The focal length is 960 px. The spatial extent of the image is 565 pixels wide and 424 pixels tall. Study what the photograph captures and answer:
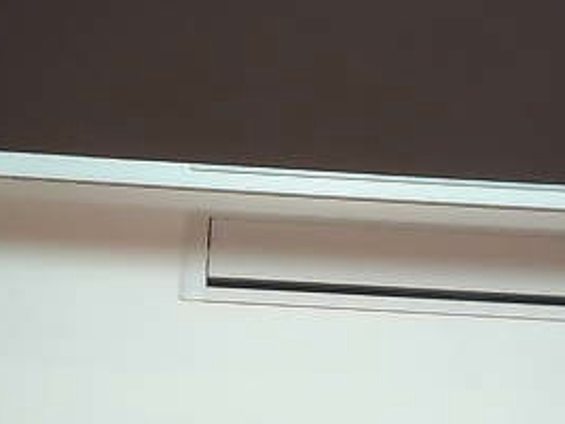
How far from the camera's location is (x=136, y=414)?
15.91 inches

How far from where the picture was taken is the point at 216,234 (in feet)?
1.904

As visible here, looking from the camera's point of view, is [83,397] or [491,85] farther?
[491,85]

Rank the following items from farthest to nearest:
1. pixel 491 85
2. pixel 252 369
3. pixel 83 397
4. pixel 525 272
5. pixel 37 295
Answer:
pixel 491 85, pixel 525 272, pixel 37 295, pixel 252 369, pixel 83 397

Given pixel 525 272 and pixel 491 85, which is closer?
pixel 525 272

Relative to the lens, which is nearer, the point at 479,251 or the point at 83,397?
the point at 83,397

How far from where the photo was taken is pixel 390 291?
0.529 metres

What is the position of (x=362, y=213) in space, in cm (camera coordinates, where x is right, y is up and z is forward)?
(5.3, -0.1, 63.0)

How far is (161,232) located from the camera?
57.7 centimetres

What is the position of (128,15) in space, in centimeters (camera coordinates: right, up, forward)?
(-9.3, 11.7, 58.8)

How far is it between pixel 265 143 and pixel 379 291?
0.482 feet

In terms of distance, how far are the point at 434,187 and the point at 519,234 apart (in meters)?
0.065

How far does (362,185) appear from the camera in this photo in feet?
2.111

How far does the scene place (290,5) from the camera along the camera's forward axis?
1.930 feet

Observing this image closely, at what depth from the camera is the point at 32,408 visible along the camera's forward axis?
0.401 metres

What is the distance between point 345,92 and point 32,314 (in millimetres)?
249

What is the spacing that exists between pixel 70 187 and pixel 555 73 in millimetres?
316

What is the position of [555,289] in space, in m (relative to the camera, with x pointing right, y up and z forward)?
(0.155, -0.044, 0.548)

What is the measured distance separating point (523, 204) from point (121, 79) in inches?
10.97

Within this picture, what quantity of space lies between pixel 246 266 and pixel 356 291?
66 millimetres

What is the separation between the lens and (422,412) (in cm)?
42.2

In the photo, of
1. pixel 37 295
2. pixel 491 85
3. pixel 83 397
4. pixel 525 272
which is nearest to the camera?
pixel 83 397

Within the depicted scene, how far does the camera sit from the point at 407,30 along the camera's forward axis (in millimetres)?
597
